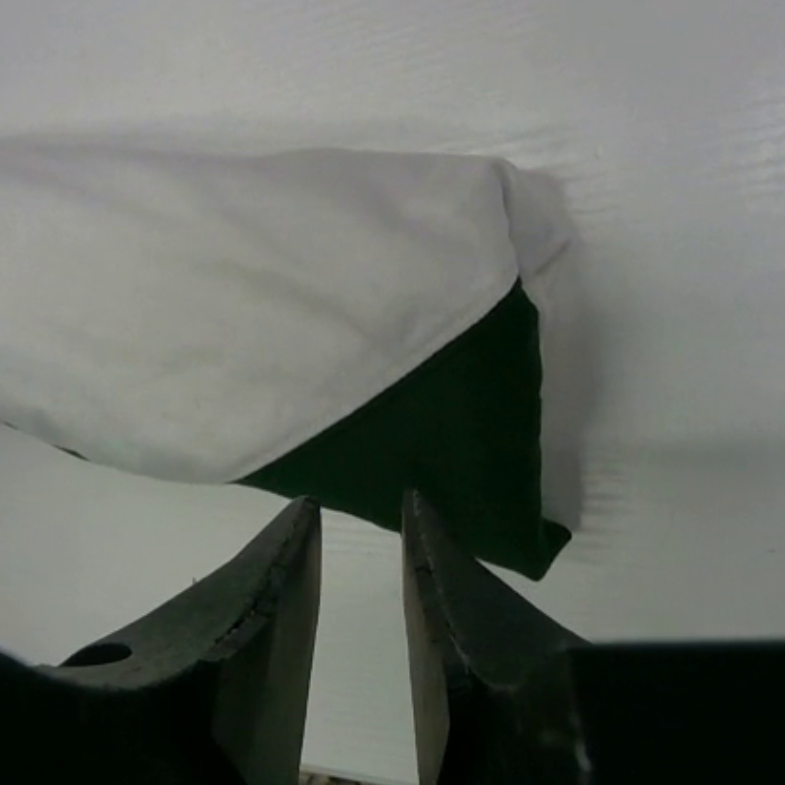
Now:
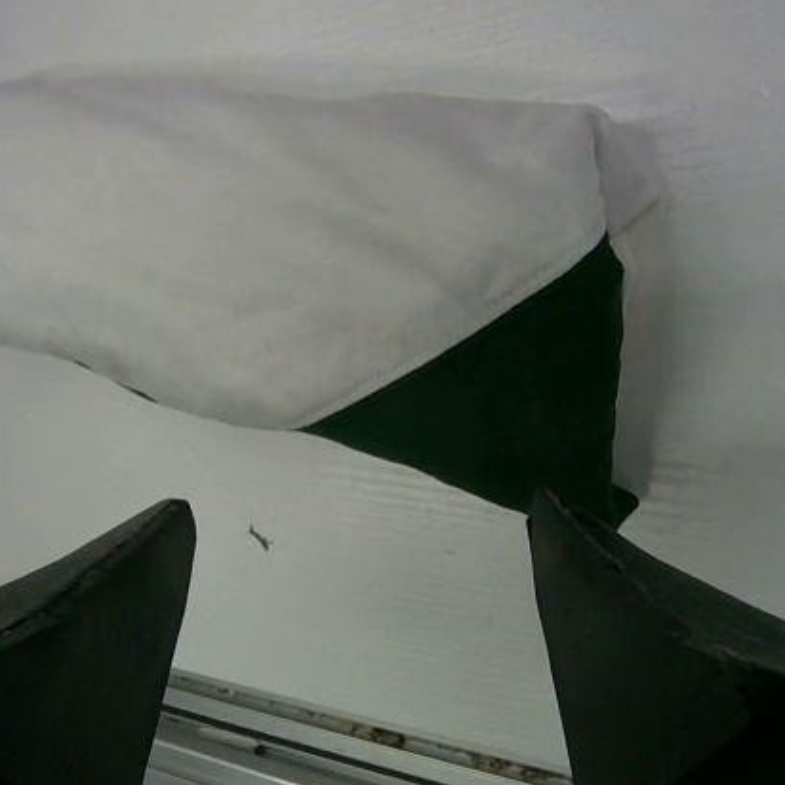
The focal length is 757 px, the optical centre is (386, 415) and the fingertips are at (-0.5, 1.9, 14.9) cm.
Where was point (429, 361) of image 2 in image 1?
[356, 409]
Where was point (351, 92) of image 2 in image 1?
[270, 147]
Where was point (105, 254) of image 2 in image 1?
[30, 316]
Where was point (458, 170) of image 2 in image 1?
[373, 223]
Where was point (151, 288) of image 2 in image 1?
[78, 348]
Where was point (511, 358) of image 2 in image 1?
[435, 403]
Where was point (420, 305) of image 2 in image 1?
[344, 356]
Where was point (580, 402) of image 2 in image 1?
[504, 443]
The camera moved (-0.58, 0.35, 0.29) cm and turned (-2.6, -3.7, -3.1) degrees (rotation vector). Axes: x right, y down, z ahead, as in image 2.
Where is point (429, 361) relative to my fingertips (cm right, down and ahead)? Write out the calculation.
In image 1: (356, 409)
Lens distortion: small
Corrected for the turn = (356, 409) rotated by (2.6, 3.7, 3.1) degrees = (406, 374)
Shift in x = 406 - 429 = -23 px
Pixels from centre = 406 - 386 = 20 px
Depth = (focal length * move right - pixels from centre * move ahead) / shift = (757 * (-0.58) - 20 * 0.29) / (-23) = (-439.06 - 5.8) / (-23) = -444.86 / (-23) = 19.3 cm
Right of the camera = (x - centre x) * depth / focal length = (429 - 386) * 19.3 / 757 = 1.1 cm
Down from the camera = (y - centre y) * depth / focal length = (361 - 415) * 19.3 / 757 = -1.4 cm
Offset = (right, down, depth) - fingertips = (1.1, -1.4, 19.3) - (-0.5, 1.9, 14.9) = (1.6, -3.3, 4.4) cm
Between the fingers? no
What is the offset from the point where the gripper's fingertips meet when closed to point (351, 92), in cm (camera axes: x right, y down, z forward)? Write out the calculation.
In image 1: (270, 147)
Lens distortion: small
Corrected for the turn = (270, 147) rotated by (2.6, 3.7, 3.1) degrees = (334, 105)
Shift in x = 334 - 351 = -17 px
Pixels from centre = 334 - 386 = -52 px
Depth = (focal length * move right - pixels from centre * move ahead) / shift = (757 * (-0.58) - (-52) * 0.29) / (-17) = (-439.06 - (-15.08)) / (-17) = -423.98 / (-17) = 24.9 cm
Right of the camera = (x - centre x) * depth / focal length = (351 - 386) * 24.9 / 757 = -1.2 cm
Down from the camera = (y - centre y) * depth / focal length = (92 - 415) * 24.9 / 757 = -10.6 cm
Offset = (right, down, depth) - fingertips = (-1.2, -10.6, 24.9) - (-0.5, 1.9, 14.9) = (-0.7, -12.5, 10.0) cm
Between the fingers? no
